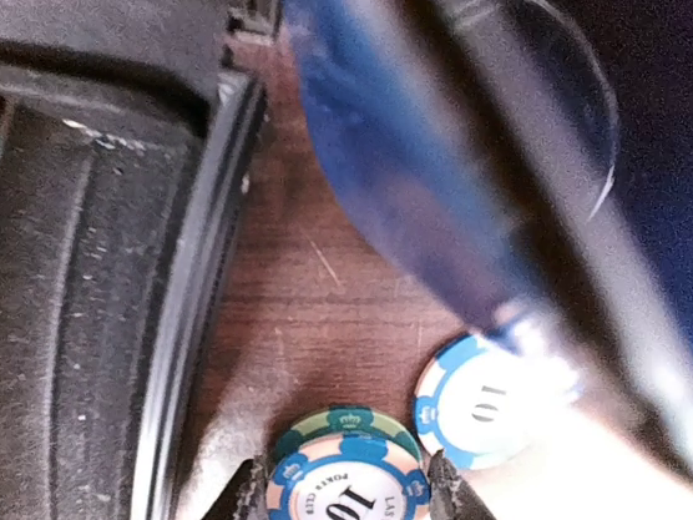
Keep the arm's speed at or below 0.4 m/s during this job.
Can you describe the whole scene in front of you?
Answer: I'm looking down at a brown wood-grain surface with a few round chips near the bottom, some of them lit by a strong glare. A scuffed black plastic object fills the left side. A blurry, shiny object with blue and transparent parts covers much of the upper right.
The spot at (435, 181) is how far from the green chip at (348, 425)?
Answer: 5.8 centimeters
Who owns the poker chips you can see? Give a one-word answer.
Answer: Unknown
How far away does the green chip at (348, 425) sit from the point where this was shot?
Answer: 9.2 centimeters
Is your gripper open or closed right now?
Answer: My gripper looks at least partly open, with its two dark fingertips apart at the bottom of the view.
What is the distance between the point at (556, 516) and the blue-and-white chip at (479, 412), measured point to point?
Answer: 5.8 centimeters
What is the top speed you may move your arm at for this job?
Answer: My arm may move at up to 0.4 m/s.
